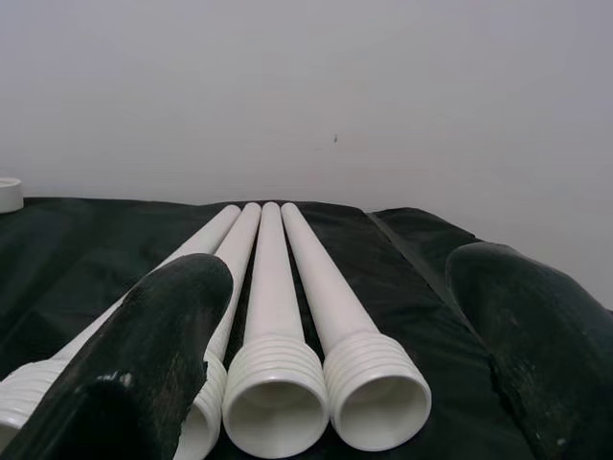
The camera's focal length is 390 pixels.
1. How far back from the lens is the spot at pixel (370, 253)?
approximately 42.4 centimetres
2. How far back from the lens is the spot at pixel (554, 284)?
approximately 6.9 centimetres
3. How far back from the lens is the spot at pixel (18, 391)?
approximately 14.5 centimetres
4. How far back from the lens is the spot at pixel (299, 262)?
approximately 33.1 centimetres
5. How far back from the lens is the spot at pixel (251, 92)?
approximately 59.8 centimetres
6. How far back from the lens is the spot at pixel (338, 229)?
approximately 50.1 centimetres
